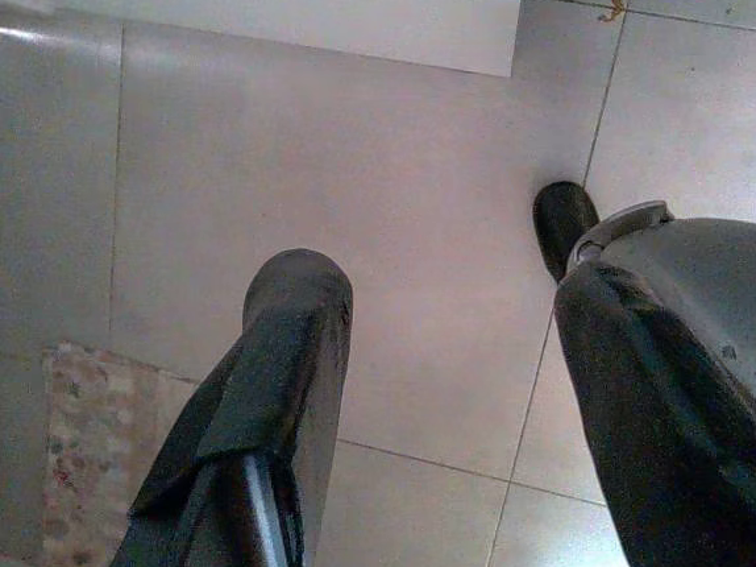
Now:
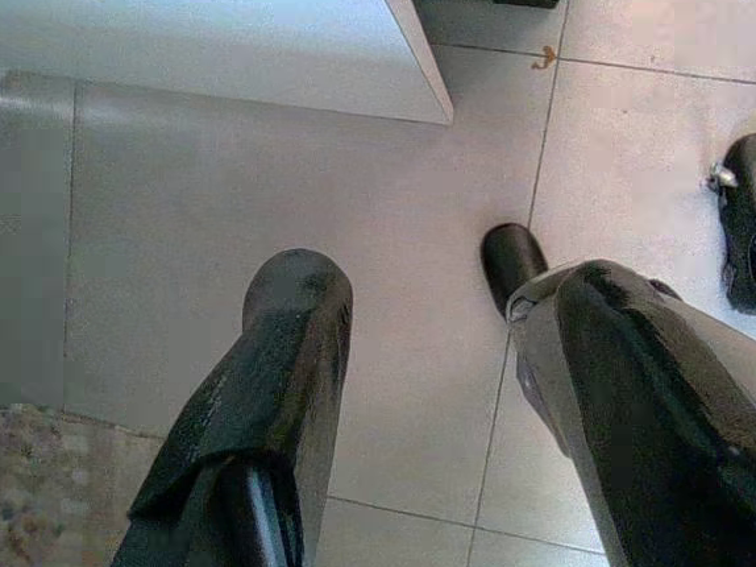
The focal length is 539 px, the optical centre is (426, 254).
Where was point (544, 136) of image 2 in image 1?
[605, 92]
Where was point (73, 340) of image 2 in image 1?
[118, 284]
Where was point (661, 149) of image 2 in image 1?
[728, 109]
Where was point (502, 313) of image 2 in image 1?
[553, 271]
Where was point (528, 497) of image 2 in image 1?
[565, 456]
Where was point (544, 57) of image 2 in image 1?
[612, 8]
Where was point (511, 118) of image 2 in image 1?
[572, 71]
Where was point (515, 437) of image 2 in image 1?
[556, 396]
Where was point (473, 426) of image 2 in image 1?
[514, 384]
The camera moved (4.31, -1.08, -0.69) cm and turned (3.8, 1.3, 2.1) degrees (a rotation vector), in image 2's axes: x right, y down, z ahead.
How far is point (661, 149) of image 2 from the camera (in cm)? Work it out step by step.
Same point in image 1: (728, 109)
Lens distortion: small
With the camera's turn undone = (728, 109) rotated by (-3.8, -1.3, -2.1) degrees = (703, 138)
Parallax in x = 703 - 661 = 42 px
Pixels from centre = 703 - 426 = 277 px
Depth = (focal length · move right - pixels from centre · move ahead) / parallax = (539 · 4.31 - 277 · (-0.69)) / 42 = (2323.09 - (-191.13)) / 42 = 2514.22 / 42 = 59.9 cm
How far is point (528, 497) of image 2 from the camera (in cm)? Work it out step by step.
Same point in image 1: (565, 456)
Lens distortion: small
With the camera's turn undone = (565, 456) rotated by (-3.8, -1.3, -2.1) degrees = (564, 491)
Parallax in x = 564 - 528 = 36 px
Pixels from centre = 564 - 426 = 138 px
Depth = (focal length · move right - pixels from centre · move ahead) / parallax = (539 · 4.31 - 138 · (-0.69)) / 36 = (2323.09 - (-95.22)) / 36 = 2418.31 / 36 = 67.2 cm
